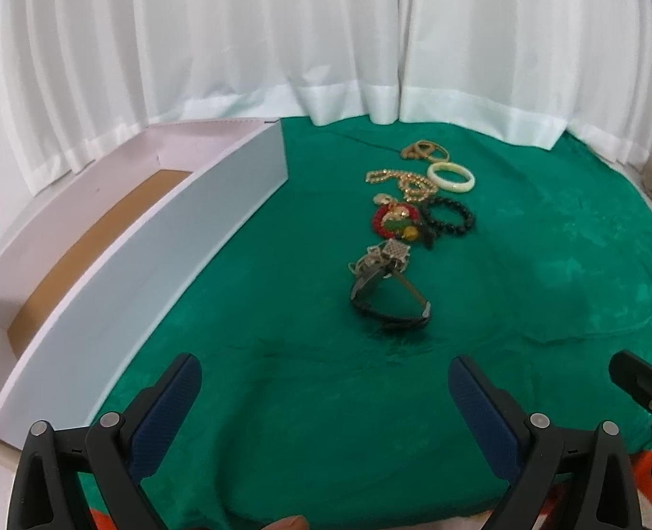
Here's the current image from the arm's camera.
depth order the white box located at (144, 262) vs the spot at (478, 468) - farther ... The white box located at (144, 262)
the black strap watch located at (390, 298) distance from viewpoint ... 0.272 m
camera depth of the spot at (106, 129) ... 0.606 m
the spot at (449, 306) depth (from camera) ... 0.260 m
